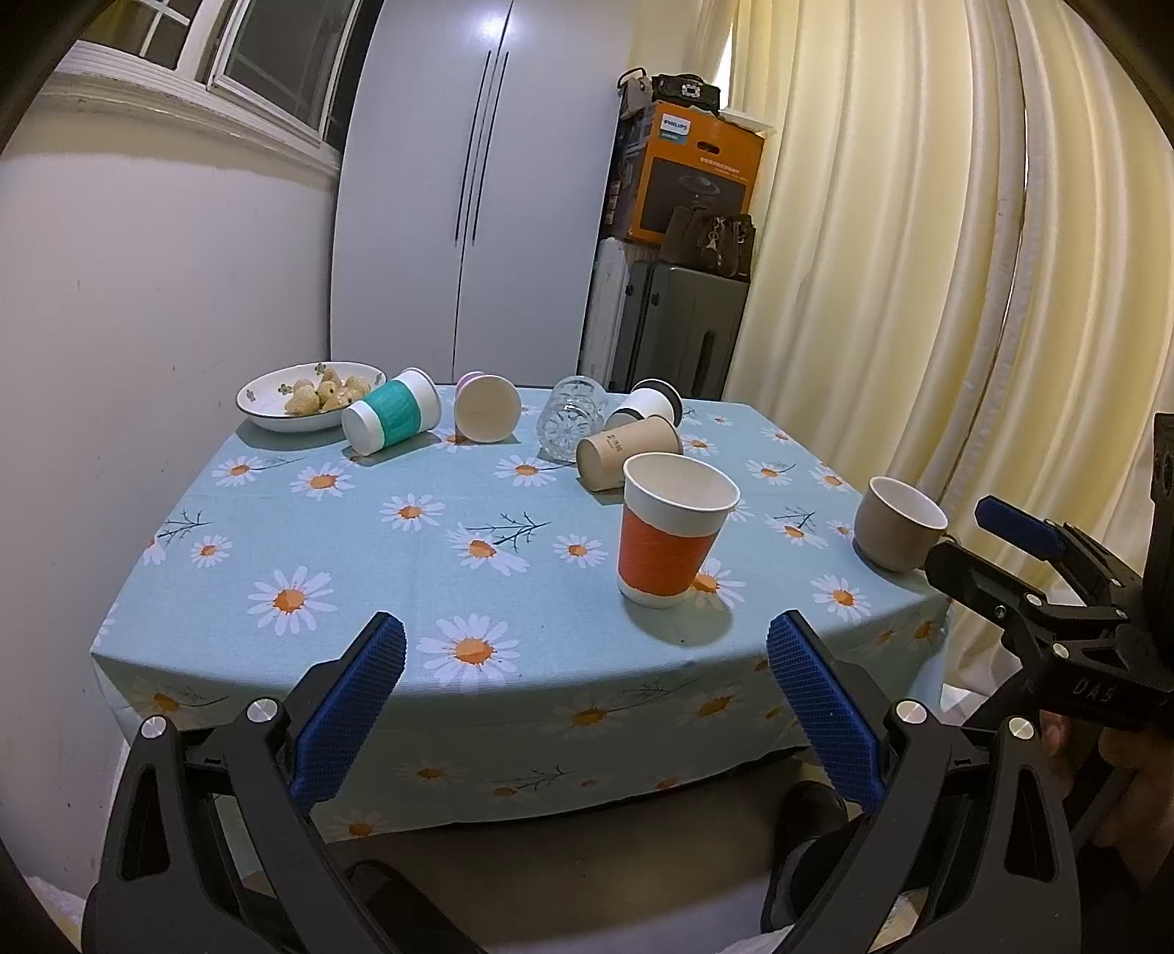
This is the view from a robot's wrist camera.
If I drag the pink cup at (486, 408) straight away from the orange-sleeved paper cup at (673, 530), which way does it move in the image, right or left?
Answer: left
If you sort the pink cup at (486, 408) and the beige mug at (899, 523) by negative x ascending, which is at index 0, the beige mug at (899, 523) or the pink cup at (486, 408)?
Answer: the beige mug
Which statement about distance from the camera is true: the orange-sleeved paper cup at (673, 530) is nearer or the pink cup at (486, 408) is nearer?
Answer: the orange-sleeved paper cup is nearer
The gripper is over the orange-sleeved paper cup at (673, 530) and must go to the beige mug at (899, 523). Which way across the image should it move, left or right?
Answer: right
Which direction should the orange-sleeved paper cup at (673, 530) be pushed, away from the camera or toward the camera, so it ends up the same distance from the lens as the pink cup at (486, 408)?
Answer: away from the camera
